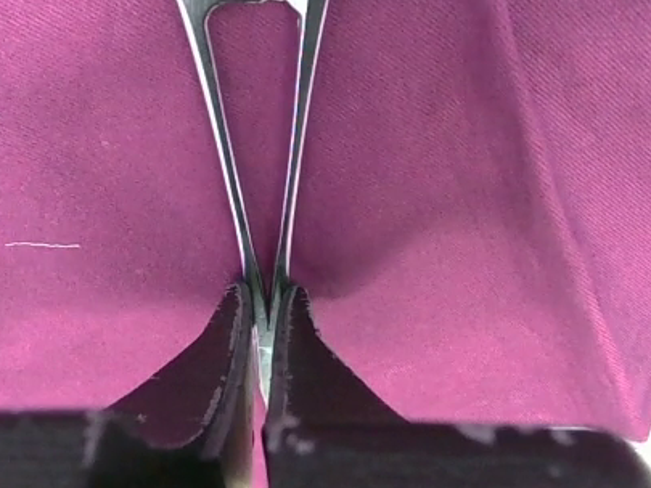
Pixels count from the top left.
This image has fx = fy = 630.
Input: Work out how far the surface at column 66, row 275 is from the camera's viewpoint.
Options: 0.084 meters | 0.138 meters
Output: 0.138 meters
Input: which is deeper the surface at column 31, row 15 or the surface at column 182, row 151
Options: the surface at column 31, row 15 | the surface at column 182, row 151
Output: the surface at column 182, row 151
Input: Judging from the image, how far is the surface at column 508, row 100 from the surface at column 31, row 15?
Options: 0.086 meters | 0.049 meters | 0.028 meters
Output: 0.086 meters
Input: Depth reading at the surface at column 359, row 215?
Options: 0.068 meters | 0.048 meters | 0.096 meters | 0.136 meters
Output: 0.136 meters
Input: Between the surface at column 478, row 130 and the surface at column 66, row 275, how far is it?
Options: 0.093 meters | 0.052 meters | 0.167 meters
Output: 0.093 meters
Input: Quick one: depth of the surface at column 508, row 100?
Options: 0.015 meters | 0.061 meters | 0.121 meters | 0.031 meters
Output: 0.121 meters
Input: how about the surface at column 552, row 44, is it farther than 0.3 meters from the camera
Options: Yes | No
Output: No
